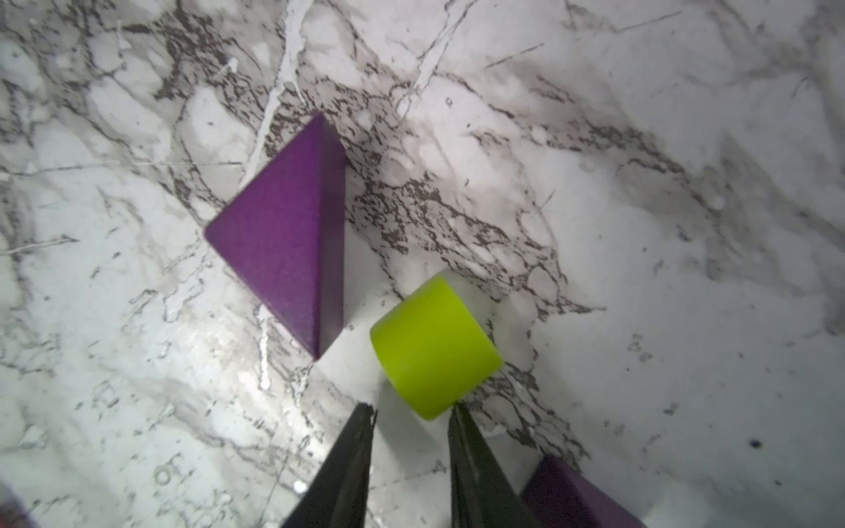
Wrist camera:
Suppose a detector swapped the horizontal pixel positions of the purple triangle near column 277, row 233 and the lime-green stub, with x growing rightward. Would the x-value it gives the lime-green stub be too large or too small?
[a] too large
[b] too small
Answer: [b] too small
If you cut the photo in half but wanted to keep the purple triangle, which half would you throw away, right or left?
[a] left
[b] right
Answer: [b] right
Turn the image a quarter turn counterclockwise. Which of the purple triangle or the lime-green stub would then be further right?
[a] the lime-green stub
[b] the purple triangle
Answer: [a] the lime-green stub
